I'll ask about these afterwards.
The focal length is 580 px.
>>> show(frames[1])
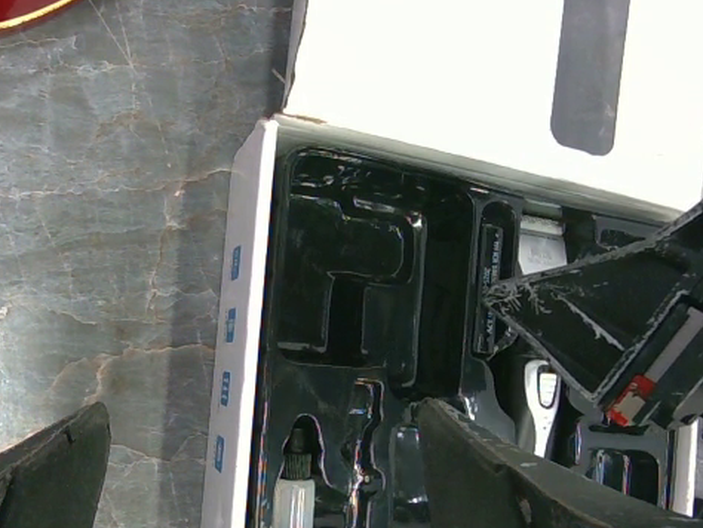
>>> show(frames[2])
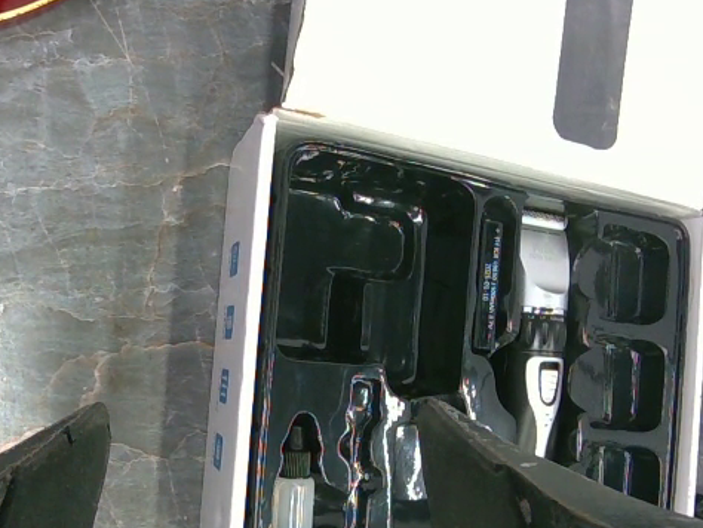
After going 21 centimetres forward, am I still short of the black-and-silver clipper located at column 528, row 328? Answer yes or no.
No
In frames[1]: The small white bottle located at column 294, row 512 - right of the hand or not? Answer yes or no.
Yes
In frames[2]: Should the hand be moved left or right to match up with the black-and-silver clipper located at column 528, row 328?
In the photo, the black-and-silver clipper located at column 528, row 328 is found to the right of the gripper.
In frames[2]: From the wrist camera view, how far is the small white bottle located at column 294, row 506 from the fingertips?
The straight-line distance between the gripper tips and the small white bottle located at column 294, row 506 is 11.9 centimetres.
